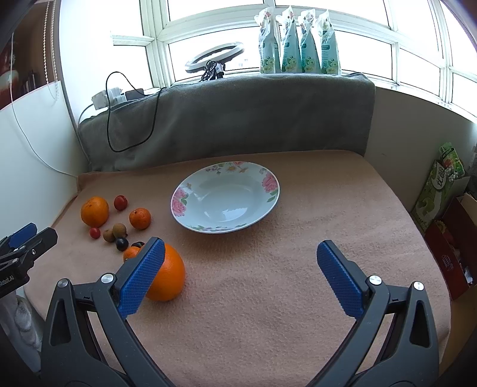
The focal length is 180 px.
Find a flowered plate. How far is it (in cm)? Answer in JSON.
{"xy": [222, 198], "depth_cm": 32.1}
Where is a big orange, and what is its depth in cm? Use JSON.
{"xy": [166, 286], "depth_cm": 16.0}
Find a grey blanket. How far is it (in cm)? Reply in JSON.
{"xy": [274, 112], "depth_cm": 34.9}
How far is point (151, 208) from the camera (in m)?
0.330
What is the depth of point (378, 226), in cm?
21.4
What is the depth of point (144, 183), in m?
0.406
